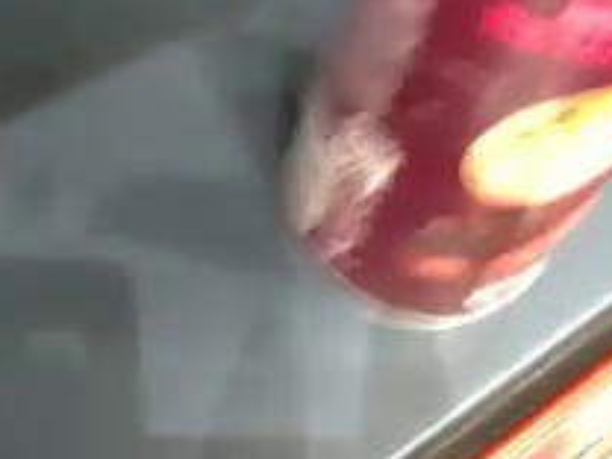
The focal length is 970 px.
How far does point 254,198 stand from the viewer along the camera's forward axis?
23.8 centimetres

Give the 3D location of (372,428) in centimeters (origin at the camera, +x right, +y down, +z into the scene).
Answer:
(1.5, 4.4, 21.9)

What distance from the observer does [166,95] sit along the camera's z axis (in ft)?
0.81

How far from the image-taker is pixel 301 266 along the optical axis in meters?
0.23

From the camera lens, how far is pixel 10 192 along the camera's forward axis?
0.743 feet

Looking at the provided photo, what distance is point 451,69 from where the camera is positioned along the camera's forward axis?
0.487 ft

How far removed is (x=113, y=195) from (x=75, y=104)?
0.090ft

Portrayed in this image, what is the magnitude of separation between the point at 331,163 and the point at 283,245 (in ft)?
0.14

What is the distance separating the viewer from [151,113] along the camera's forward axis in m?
0.24

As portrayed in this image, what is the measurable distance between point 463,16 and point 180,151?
115 mm

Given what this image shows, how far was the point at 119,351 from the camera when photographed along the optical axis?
215 mm

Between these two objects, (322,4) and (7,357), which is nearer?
(7,357)

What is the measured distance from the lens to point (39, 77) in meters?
0.24

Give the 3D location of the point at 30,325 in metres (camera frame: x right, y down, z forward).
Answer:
(-0.061, 0.021, 0.214)

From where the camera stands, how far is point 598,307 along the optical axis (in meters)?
0.24

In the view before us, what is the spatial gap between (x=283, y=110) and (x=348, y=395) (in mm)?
76

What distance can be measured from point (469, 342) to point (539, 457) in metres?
0.03

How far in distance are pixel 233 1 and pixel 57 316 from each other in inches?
4.01

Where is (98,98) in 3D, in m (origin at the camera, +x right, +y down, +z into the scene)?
(-0.053, -0.034, 0.242)
